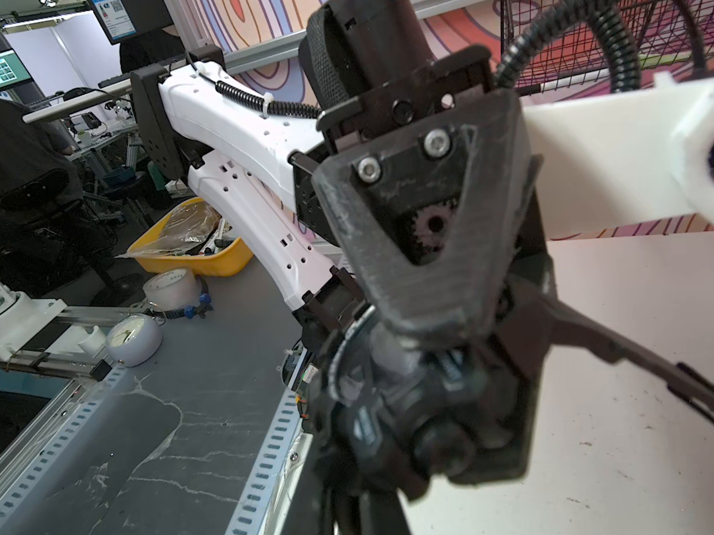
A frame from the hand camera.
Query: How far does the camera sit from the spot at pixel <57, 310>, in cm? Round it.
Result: 78cm
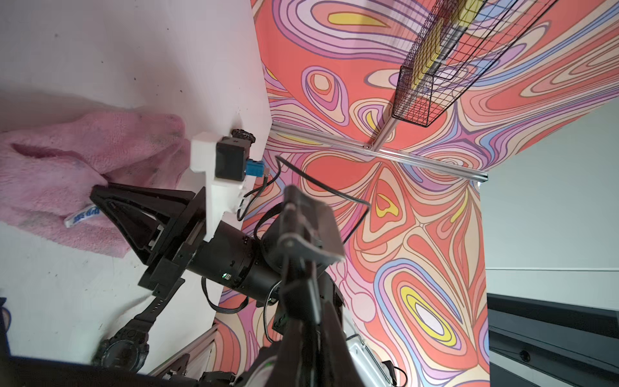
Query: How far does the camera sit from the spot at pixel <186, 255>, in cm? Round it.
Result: 20cm
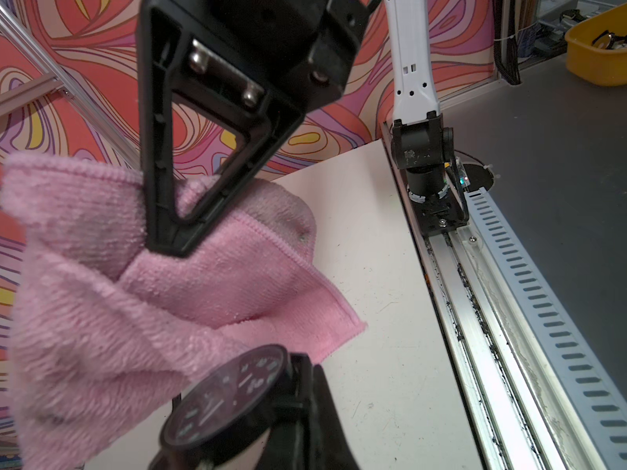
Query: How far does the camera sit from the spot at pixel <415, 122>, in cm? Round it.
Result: 39cm
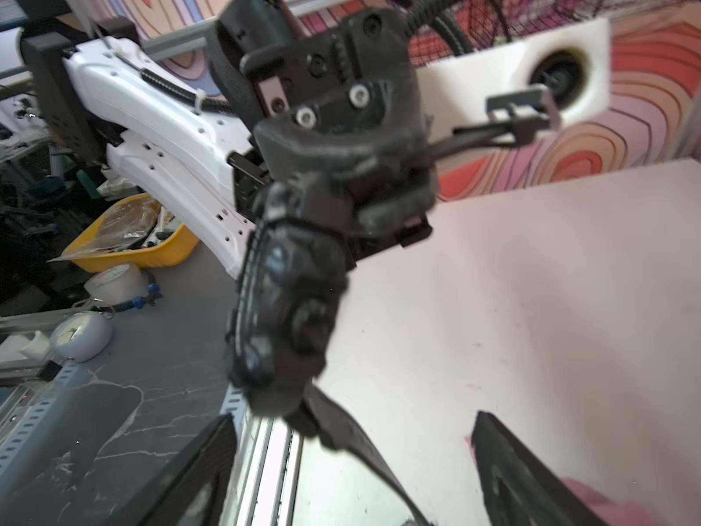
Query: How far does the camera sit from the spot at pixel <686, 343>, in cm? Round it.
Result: 33cm
